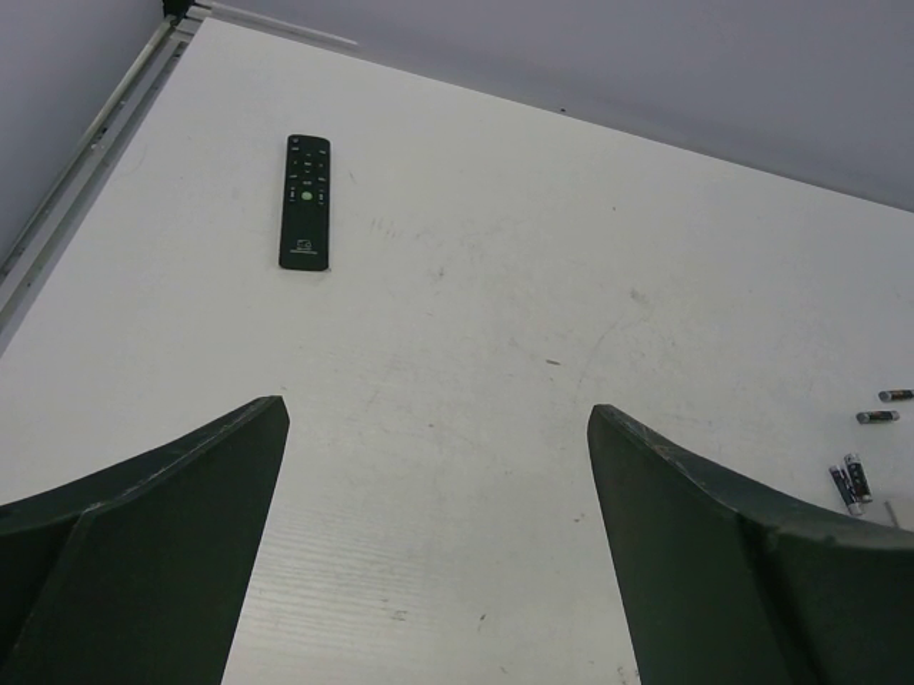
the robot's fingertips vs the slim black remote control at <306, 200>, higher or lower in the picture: lower
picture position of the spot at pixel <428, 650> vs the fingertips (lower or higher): lower
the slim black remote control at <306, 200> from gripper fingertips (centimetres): 39
